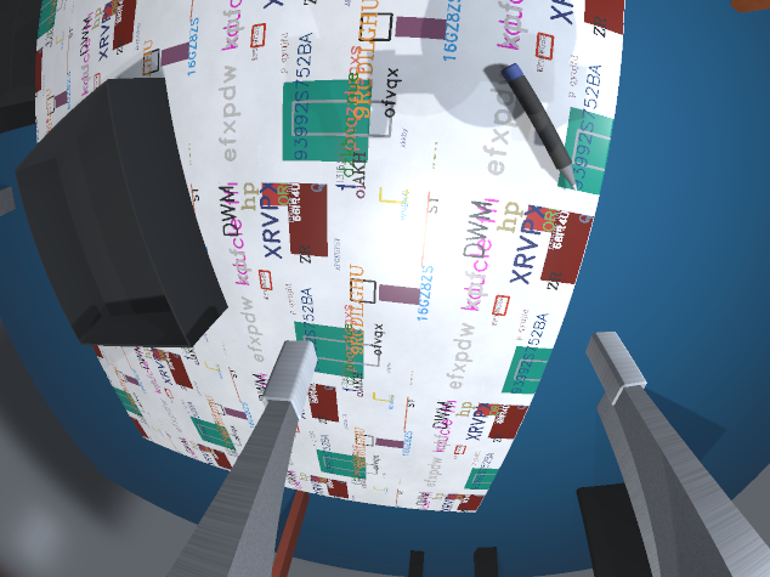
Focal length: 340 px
Distance from the fingertips to the bin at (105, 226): 357 millimetres.
The left-right offset of the surface at (120, 180) with respect to the end effector is 274 millimetres left.
The horizontal offset in the image from the tool tip to the marker is 62 millimetres right.
With the gripper as reference, the surface at (373, 130) sits to the left.
